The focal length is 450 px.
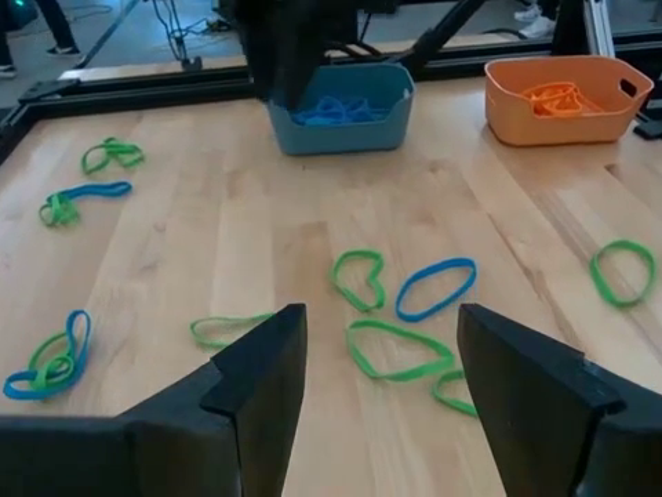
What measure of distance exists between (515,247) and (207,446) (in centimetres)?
34.6

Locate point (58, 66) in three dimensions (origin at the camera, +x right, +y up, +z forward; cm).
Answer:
(-196.1, 130.6, 326.7)

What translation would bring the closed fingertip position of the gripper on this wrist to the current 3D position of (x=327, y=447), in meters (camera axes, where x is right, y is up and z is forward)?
(-0.016, -0.089, 0.134)

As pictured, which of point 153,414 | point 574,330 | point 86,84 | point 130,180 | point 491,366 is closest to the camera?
point 153,414

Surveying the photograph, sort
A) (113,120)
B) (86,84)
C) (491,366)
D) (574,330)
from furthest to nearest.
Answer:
(86,84)
(113,120)
(574,330)
(491,366)

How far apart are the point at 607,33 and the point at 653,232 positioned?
1.103ft

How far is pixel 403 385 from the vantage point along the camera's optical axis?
0.27 metres

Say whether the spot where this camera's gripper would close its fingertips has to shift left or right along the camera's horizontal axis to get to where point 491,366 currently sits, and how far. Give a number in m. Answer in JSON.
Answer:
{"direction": "right", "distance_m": 0.018}

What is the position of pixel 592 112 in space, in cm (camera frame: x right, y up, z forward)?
(28.7, 14.9, 48.0)

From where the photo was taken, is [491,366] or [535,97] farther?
[535,97]

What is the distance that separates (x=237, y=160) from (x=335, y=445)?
328 mm

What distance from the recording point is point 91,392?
0.28 m

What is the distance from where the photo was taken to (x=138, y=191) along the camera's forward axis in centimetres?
44.9

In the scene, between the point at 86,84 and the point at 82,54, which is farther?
the point at 82,54

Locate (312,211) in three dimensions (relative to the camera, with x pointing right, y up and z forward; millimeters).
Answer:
(-17, 33, 405)

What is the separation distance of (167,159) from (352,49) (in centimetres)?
29.9

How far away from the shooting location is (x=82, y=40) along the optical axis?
3.65 metres

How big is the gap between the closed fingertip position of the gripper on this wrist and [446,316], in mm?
209

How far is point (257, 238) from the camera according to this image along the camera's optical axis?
38.3 centimetres

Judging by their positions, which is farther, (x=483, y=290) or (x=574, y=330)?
(x=483, y=290)

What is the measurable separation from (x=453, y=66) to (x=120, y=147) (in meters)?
0.44

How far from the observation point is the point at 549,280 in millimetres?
323

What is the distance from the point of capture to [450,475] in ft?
0.75

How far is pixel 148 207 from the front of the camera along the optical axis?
16.81 inches

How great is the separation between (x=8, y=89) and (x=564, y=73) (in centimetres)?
356.7

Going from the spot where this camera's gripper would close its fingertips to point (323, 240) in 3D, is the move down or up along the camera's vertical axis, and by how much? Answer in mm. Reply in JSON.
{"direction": "up", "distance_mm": 26}

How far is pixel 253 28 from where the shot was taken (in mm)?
354
